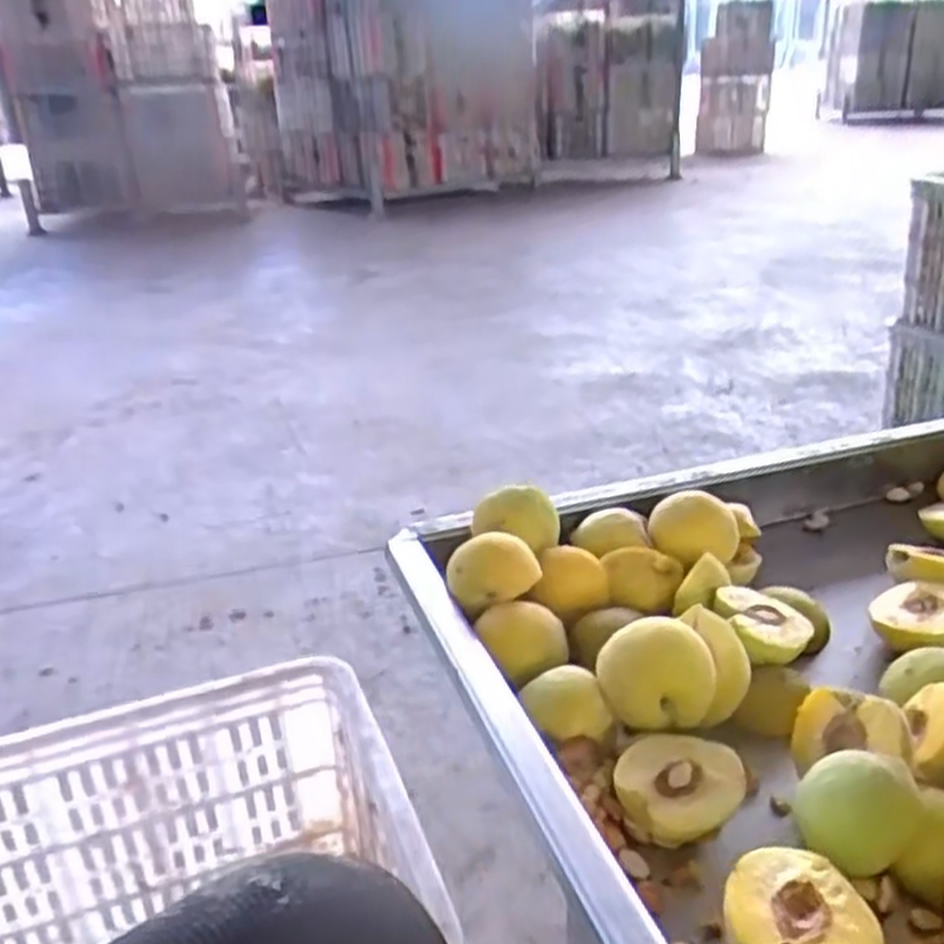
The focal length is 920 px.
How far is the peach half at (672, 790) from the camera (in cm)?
45.4
